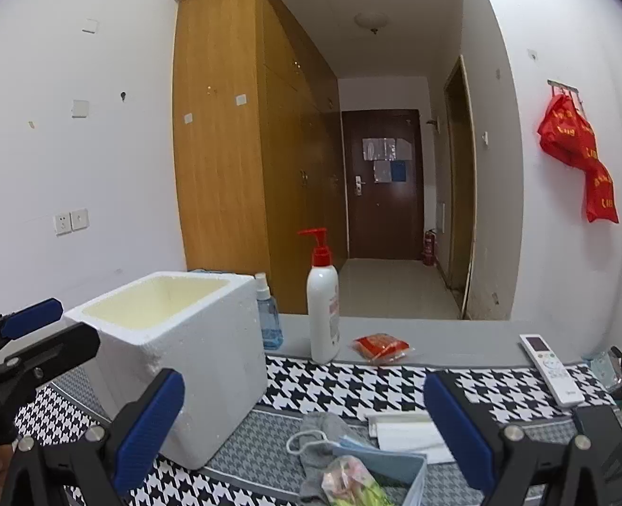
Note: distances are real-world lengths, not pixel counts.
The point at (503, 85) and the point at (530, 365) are 1375 millimeters apart.
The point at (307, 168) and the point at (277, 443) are 2122 millimeters apart.
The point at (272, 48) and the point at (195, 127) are 703 millimeters apart.
